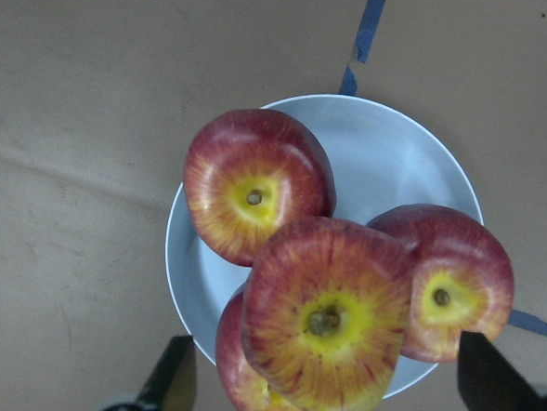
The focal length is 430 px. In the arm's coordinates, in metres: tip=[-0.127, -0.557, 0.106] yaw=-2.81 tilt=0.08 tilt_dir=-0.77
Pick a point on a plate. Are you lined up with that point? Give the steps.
Plate: pixel (388, 162)
Where the gripper would land: (324, 344)
Offset right in the picture ≈ 0.041 m
Offset up in the picture ≈ 0.069 m
Picture right, in the arm's axes = (cos(yaw), sin(yaw)) = (cos(-2.81), sin(-2.81)) = (-0.946, -0.326)
Picture up, in the arm's axes = (-sin(yaw), cos(yaw)) = (0.326, -0.946)
Move = offset right × picture right + offset up × picture up = 0.041 × (-0.946, -0.326) + 0.069 × (0.326, -0.946) = (-0.016, -0.079) m
New position = tip + move = (-0.127, -0.557) + (-0.016, -0.079) = (-0.143, -0.636) m
Distance to move = √((-0.016)² + (-0.079)²) = 0.081 m
Lined up (within 0.02 m)? 0.081 ≥ 0.02, so no
